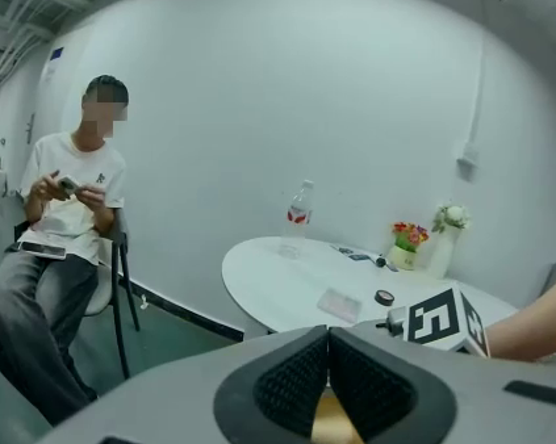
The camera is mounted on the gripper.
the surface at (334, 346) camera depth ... 9 cm.
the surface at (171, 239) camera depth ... 110 cm.
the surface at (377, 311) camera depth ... 38 cm.
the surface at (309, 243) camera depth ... 76 cm.
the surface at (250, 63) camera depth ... 84 cm.
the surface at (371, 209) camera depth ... 79 cm.
